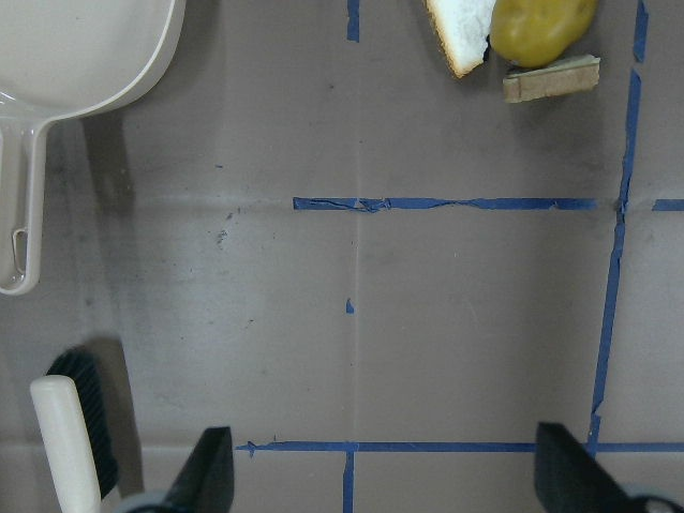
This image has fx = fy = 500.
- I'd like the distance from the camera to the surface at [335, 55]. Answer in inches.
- 16.3 in
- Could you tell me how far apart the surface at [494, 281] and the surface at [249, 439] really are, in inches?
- 11.1 in
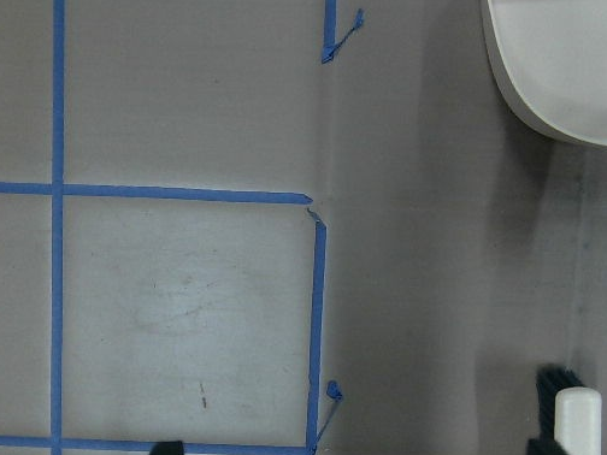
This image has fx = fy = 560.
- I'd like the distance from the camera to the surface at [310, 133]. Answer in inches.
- 20.0 in
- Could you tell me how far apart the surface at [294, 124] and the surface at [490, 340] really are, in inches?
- 10.6 in
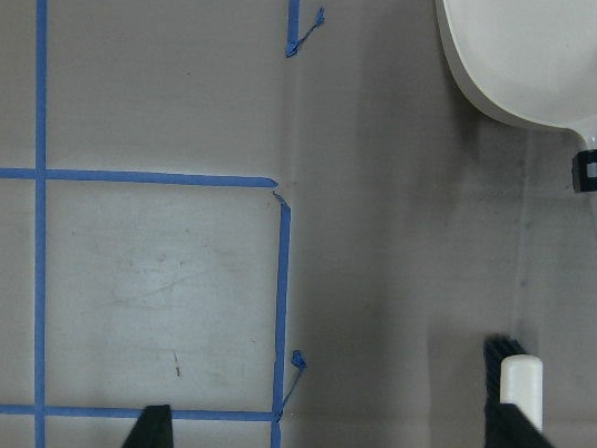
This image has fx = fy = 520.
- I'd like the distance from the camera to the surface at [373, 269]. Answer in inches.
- 20.5 in
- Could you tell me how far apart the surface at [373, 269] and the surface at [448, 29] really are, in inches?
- 9.4 in
